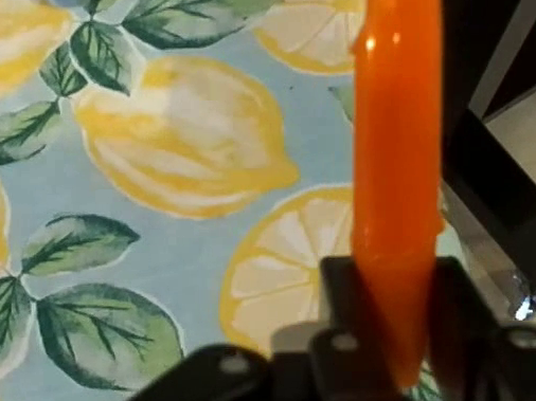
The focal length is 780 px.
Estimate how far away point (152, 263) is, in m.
0.285
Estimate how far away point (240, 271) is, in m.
0.284
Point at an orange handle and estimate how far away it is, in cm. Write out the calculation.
Pixel: (398, 48)
Edges: (355, 128), (440, 128)
Apparent size = 440 - 355 = 85 px
Real size: about 1.6 cm
Depth = focal length * real size / apparent size = 780 * 1.6 / 85 = 14.7 cm
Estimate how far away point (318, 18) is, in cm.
32.0
